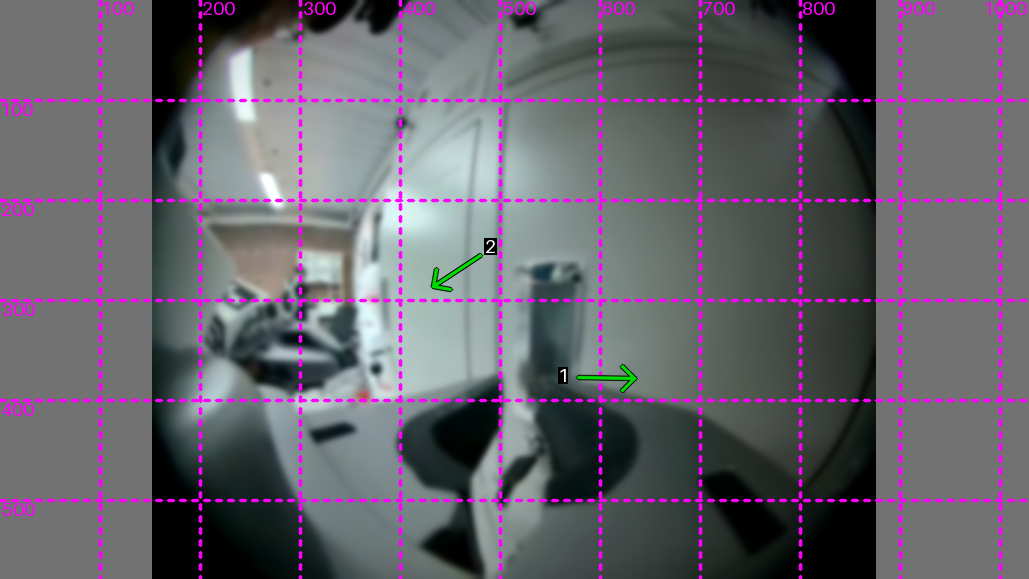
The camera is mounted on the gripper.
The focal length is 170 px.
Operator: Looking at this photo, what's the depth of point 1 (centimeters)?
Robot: 7.2 centimetres
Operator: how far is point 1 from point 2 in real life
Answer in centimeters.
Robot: 18.2 centimetres
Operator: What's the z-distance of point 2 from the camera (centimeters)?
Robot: 16.7 centimetres
